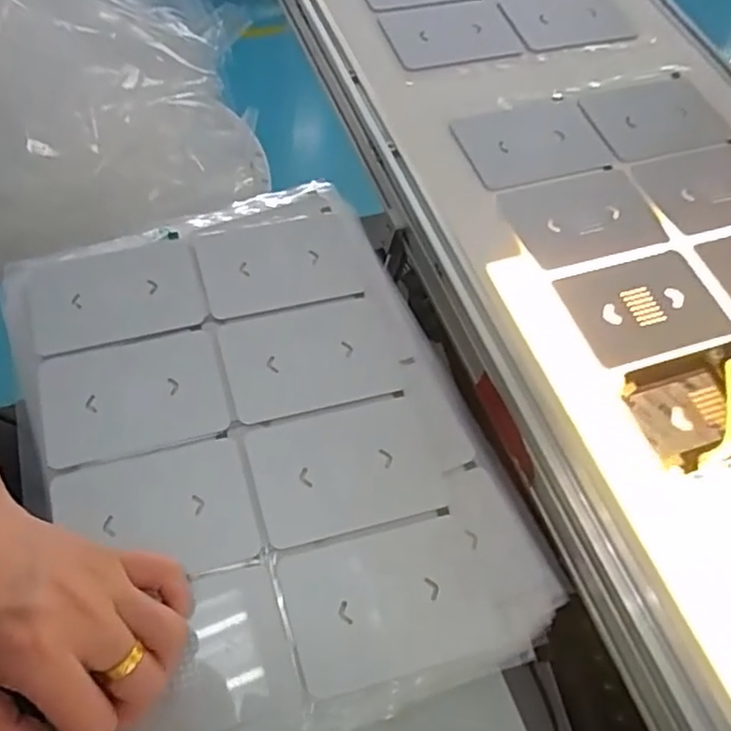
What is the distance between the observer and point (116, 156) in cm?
65.4

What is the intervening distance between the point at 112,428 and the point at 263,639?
16.1cm

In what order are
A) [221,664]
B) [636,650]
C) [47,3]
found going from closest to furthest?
[221,664]
[636,650]
[47,3]

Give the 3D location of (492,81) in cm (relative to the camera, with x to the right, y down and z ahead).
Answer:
(10.6, -24.3, 57.7)

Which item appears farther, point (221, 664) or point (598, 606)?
point (598, 606)

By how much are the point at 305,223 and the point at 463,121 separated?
0.528 ft

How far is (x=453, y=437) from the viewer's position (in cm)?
42.5

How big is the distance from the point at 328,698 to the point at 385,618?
0.172 feet

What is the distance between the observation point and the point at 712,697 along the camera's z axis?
0.349 metres

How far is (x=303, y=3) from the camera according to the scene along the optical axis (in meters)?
0.595

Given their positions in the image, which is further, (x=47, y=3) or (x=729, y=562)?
(x=47, y=3)

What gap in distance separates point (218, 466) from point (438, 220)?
0.238 m

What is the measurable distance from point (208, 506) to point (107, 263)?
0.666ft

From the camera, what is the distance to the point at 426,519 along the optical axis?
39.1 centimetres

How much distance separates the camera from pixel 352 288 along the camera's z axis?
469 mm

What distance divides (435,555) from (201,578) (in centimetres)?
13.8

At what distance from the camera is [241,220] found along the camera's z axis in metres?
0.490

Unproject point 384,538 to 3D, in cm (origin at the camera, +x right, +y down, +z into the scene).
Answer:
(1.0, 10.4, 38.0)

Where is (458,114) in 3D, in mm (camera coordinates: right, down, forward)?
(73, -205, 547)

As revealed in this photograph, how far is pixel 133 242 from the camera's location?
18.13 inches

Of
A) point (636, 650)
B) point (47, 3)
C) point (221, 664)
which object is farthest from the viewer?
point (47, 3)

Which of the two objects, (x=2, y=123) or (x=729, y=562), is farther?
(x=2, y=123)

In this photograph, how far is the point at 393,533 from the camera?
382 mm
